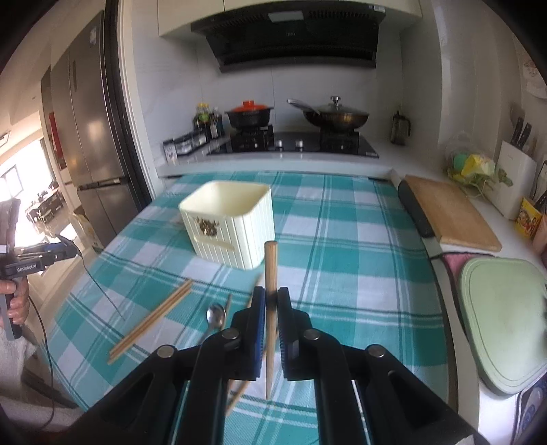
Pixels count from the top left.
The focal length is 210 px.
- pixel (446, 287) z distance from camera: 26.9 cm
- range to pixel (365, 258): 40.6 cm
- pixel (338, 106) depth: 81.4 cm
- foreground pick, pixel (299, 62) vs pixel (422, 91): pixel (422, 91)
